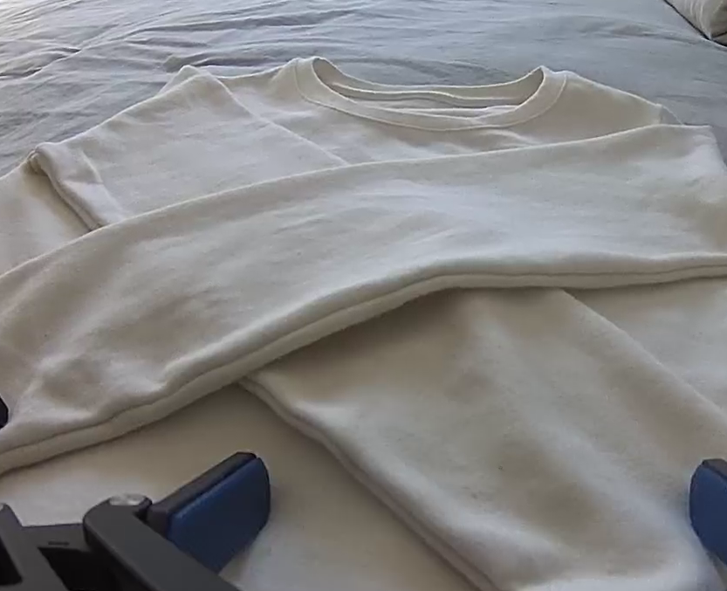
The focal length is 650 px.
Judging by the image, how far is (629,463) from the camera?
0.138 meters

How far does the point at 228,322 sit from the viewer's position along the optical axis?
18.3 centimetres

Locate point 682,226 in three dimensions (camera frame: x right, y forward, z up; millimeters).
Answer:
(127, 237, 29)

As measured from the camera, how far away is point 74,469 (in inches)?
5.97

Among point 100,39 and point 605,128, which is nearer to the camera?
point 605,128

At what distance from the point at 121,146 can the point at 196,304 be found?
0.154 m

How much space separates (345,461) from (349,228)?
0.102m

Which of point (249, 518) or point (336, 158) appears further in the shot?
point (336, 158)

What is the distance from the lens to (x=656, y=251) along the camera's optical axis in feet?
0.724

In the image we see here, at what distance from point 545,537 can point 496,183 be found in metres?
0.174

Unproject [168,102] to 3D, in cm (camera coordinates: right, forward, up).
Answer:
(-11.2, 34.2, 10.6)

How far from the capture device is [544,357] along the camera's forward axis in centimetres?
16.7

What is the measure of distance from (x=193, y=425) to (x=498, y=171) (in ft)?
0.575

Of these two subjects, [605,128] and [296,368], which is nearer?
[296,368]

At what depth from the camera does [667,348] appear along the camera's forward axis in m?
0.177

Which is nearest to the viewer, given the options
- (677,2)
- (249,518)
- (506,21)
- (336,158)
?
(249,518)

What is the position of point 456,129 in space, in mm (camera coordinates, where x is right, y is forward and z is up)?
(46, 320, 84)

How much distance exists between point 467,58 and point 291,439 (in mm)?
364

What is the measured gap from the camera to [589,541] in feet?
0.394

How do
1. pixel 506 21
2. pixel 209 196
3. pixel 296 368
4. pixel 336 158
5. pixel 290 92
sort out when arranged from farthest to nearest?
pixel 506 21, pixel 290 92, pixel 336 158, pixel 209 196, pixel 296 368

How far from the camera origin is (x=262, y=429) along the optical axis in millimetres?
161

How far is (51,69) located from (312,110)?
1.008 feet

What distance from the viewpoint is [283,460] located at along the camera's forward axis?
0.152 m
